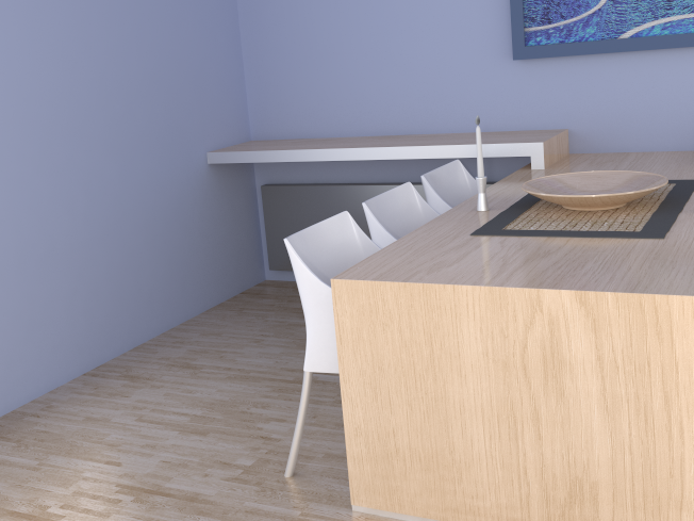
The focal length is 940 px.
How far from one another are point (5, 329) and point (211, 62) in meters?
1.96

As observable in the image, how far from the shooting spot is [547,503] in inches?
102

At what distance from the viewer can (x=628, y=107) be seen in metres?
4.50

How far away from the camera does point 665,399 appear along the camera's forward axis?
93.3 inches

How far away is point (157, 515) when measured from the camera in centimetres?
293

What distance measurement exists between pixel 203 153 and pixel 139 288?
870 millimetres

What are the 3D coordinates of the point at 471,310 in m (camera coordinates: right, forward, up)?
(0.33, 2.54, -0.13)

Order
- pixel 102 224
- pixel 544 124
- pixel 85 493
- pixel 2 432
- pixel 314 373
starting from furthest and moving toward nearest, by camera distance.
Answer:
pixel 544 124
pixel 102 224
pixel 314 373
pixel 2 432
pixel 85 493

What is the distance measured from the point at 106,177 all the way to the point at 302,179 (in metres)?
1.35

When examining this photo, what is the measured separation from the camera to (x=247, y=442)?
340 centimetres

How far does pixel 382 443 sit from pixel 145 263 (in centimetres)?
222

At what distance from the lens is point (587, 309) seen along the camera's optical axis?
2.40 m

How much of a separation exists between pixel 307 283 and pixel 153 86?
2.11 m

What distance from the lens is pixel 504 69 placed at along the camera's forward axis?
15.4 feet

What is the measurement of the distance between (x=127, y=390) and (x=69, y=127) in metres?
1.19

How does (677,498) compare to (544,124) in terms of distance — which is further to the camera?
(544,124)

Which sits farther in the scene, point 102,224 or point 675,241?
point 102,224

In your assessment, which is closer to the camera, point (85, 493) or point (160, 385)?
point (85, 493)

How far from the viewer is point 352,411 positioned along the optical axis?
9.13 feet

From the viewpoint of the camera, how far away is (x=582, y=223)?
3126mm

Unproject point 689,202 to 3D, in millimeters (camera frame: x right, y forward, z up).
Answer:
(1169, 3306, 199)

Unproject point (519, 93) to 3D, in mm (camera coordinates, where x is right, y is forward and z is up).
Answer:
(854, 4700, 829)

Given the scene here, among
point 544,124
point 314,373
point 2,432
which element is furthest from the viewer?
point 544,124
